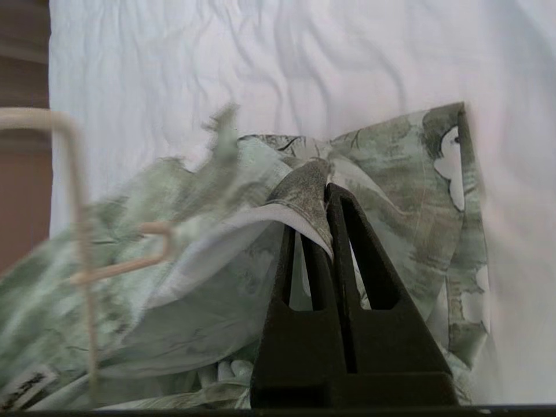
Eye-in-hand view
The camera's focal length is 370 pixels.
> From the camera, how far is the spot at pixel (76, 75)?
68.0 cm
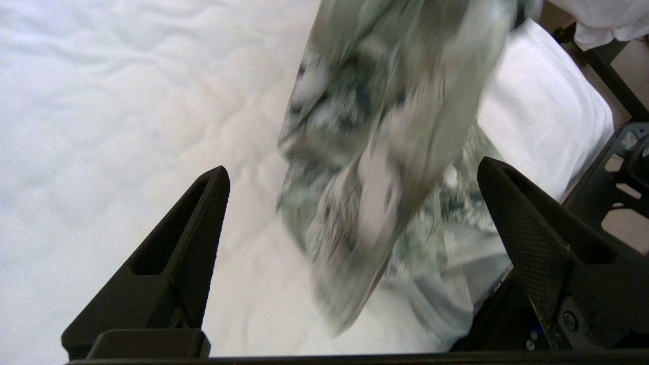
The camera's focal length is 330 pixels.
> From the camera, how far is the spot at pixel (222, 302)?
37.3 cm
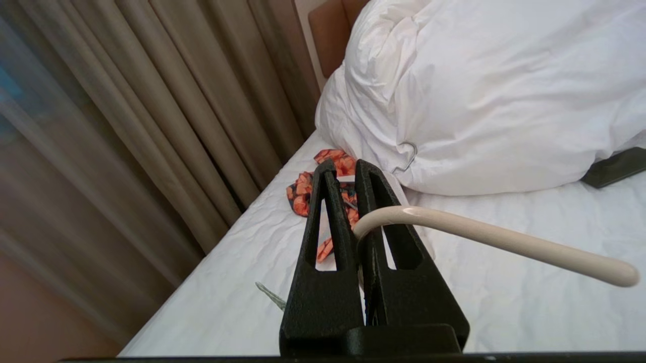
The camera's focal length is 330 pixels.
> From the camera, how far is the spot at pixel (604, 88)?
65.5 cm
